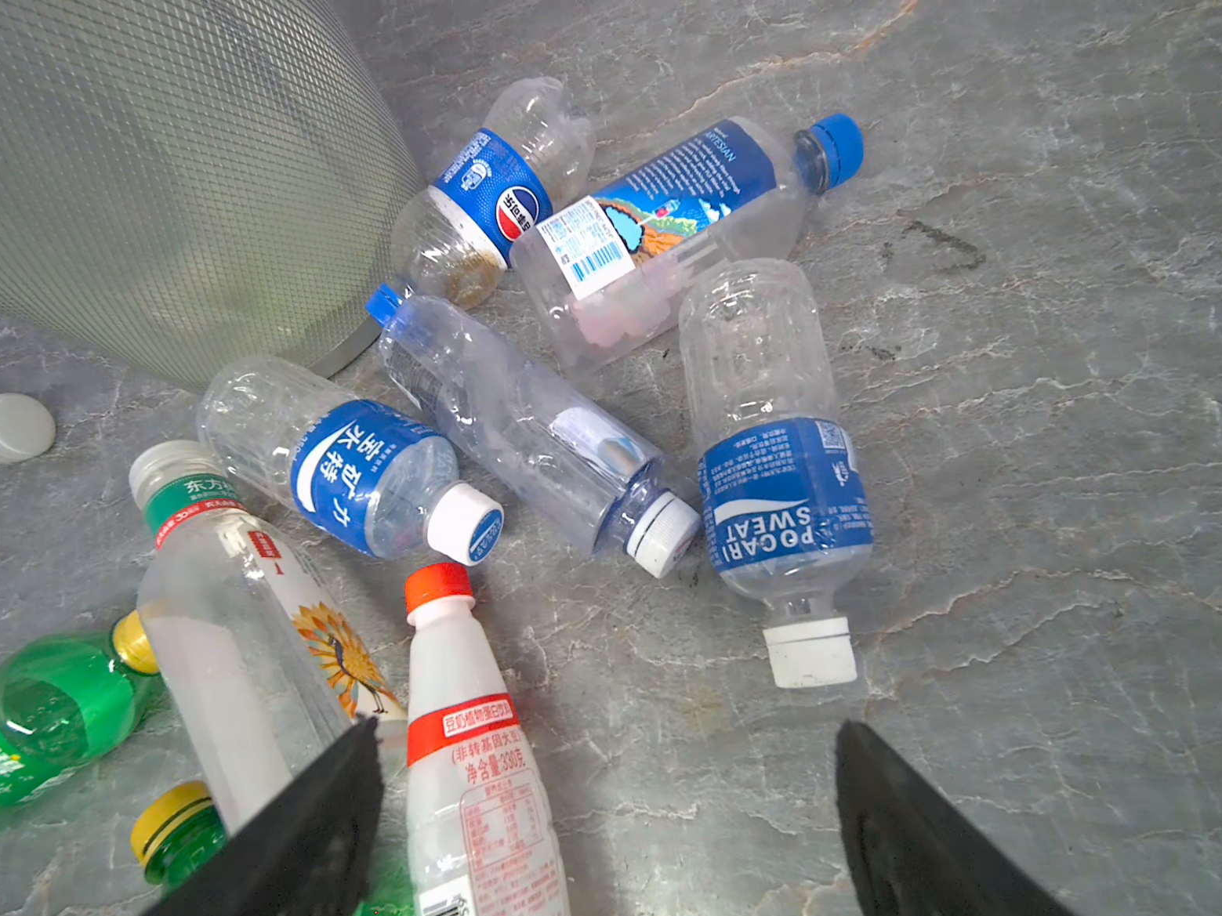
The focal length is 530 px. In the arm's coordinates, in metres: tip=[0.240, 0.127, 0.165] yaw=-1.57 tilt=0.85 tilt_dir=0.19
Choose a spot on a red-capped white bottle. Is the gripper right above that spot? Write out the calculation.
Red-capped white bottle: pixel (485, 856)
Going straight down, the gripper lands at: (674, 702)
Error right in the picture ≈ -0.065 m
Error up in the picture ≈ -0.044 m
Picture right, in the arm's axes = (cos(yaw), sin(yaw)) = (cos(-1.57), sin(-1.57)) = (0.001, -1.000)
Picture up, in the arm's axes = (-sin(yaw), cos(yaw)) = (1.000, 0.001)
Move = error right × picture right + error up × picture up = -0.065 × (0.001, -1.000) + (-0.044) × (1.000, 0.001) = (-0.044, 0.065) m
New position = tip + move = (0.240, 0.127) + (-0.044, 0.065) = (0.196, 0.192) m
Length of the move = √((-0.044)² + 0.065²) = 0.078 m
Lined up (within 0.02 m)? 0.078 ≥ 0.02, so no
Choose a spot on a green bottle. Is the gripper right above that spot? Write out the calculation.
Green bottle: pixel (99, 667)
Going straight down, the gripper lands at: (674, 702)
Error right in the picture ≈ -0.274 m
Error up in the picture ≈ 0.014 m
Picture right, in the arm's axes = (cos(yaw), sin(yaw)) = (cos(-1.57), sin(-1.57)) = (0.001, -1.000)
Picture up, in the arm's axes = (-sin(yaw), cos(yaw)) = (1.000, 0.001)
Move = error right × picture right + error up × picture up = -0.274 × (0.001, -1.000) + 0.014 × (1.000, 0.001) = (0.014, 0.274) m
New position = tip + move = (0.240, 0.127) + (0.014, 0.274) = (0.254, 0.401) m
Length of the move = √(0.014² + 0.274²) = 0.274 m
Lined up (within 0.02 m)? 0.274 ≥ 0.02, so no
